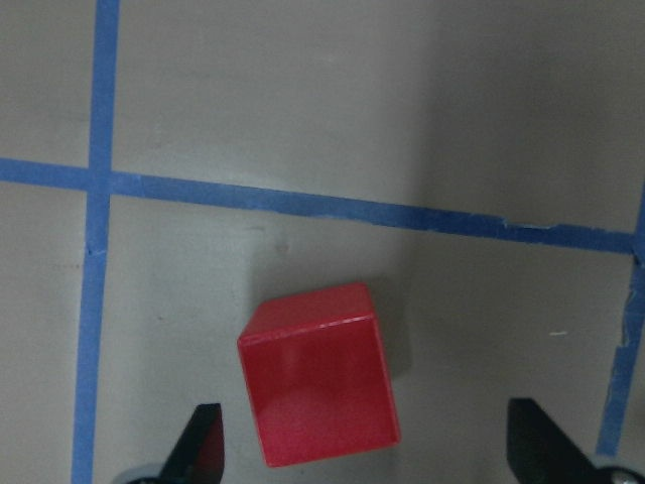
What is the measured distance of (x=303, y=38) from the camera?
191 millimetres

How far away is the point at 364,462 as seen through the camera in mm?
215

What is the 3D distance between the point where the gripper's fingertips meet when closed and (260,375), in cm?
3.7

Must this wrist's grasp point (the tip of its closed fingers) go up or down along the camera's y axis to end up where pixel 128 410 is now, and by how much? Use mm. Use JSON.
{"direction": "down", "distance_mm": 19}

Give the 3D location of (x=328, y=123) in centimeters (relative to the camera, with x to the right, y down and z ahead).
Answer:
(0.0, -4.9, 19.5)

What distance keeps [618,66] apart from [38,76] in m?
0.240

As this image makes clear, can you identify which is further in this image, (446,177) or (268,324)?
(446,177)

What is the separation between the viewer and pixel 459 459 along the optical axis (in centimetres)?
21.4

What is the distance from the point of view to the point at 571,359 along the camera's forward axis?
0.676 feet

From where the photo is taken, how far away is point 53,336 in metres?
0.210

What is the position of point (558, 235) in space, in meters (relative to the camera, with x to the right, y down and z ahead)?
(0.099, -0.002, 0.199)

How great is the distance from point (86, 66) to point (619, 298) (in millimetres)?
248

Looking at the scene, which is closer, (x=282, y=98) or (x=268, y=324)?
(x=268, y=324)

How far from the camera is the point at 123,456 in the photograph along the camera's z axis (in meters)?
0.217

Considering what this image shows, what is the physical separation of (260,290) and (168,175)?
0.063m

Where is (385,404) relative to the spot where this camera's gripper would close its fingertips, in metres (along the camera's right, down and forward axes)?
(0.008, -0.002, 0.001)

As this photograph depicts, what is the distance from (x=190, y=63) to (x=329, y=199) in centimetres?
8.0

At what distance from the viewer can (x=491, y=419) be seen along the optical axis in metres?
0.211

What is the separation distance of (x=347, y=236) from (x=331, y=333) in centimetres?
5.4

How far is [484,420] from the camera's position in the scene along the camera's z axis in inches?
8.30

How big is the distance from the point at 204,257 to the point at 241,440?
86 millimetres

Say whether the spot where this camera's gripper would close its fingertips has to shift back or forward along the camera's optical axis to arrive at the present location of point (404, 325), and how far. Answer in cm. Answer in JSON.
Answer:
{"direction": "forward", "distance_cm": 4.5}

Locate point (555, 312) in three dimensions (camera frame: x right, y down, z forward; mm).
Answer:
(100, 31, 203)

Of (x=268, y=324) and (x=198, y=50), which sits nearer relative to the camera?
(x=268, y=324)

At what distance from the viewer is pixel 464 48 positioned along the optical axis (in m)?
0.190
